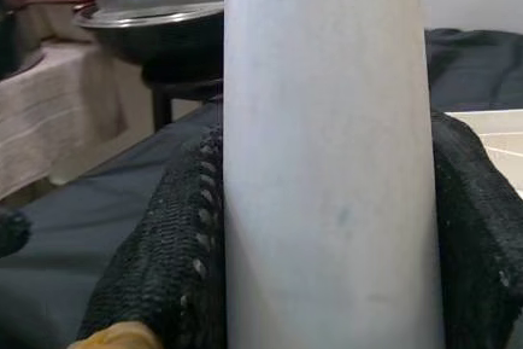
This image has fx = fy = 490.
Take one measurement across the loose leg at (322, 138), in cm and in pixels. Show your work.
True span ≈ 3.1 cm
Opposite edges: (225, 140), (431, 137)
Apparent span = √((431 − 225)² + (140 − 137)²) = 206 px
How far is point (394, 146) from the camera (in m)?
0.067
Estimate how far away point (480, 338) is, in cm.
6.1
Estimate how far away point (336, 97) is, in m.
0.066
